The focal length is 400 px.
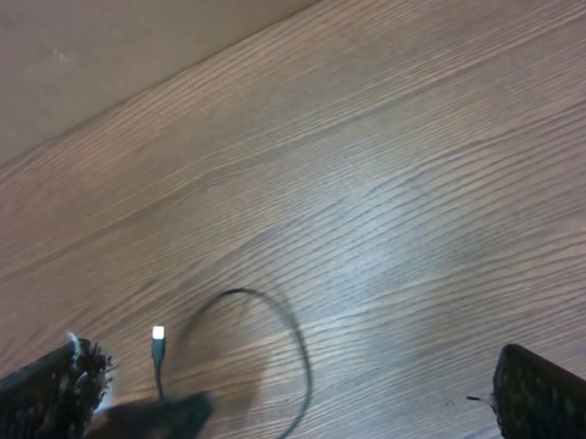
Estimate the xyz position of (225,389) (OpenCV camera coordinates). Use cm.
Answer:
(-8.0, 20.3, 47.4)

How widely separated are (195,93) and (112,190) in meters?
0.176

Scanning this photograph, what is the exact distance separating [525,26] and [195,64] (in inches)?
16.15

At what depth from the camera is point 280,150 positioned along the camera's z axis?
0.495m

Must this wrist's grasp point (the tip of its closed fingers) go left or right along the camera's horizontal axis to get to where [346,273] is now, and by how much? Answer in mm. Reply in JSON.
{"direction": "right", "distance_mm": 59}

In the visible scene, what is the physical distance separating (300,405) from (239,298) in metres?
0.141

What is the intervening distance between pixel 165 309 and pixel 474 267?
0.372 m

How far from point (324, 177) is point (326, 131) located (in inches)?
2.28

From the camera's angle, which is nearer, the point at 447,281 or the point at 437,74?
the point at 447,281

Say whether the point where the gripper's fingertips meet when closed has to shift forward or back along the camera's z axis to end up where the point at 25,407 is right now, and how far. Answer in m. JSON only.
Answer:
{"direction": "back", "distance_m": 0.023}

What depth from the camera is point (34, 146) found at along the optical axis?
0.591 m

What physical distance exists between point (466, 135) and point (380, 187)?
0.368ft

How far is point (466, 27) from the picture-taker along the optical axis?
45.6 cm

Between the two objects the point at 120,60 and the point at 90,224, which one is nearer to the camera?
the point at 120,60

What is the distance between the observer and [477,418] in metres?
0.402

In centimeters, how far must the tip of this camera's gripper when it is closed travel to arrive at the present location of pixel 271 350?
39.0

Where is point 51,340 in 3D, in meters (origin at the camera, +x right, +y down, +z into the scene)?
(-0.326, 0.165, 0.543)

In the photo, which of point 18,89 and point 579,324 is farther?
point 18,89

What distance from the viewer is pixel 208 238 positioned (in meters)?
0.504

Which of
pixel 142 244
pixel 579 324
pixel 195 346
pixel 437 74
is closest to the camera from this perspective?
pixel 579 324

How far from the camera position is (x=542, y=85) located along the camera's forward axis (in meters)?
0.427

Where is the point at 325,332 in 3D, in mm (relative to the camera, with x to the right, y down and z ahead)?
(38, 129, 453)

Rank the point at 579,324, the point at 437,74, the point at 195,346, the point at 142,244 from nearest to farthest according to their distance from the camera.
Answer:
the point at 579,324 → the point at 437,74 → the point at 195,346 → the point at 142,244

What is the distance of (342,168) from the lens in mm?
472

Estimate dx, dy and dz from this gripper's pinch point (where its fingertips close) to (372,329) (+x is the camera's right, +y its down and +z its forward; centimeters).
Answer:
(8.7, 8.9, 34.5)

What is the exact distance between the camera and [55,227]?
565 millimetres

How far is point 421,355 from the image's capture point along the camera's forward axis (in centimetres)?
42.3
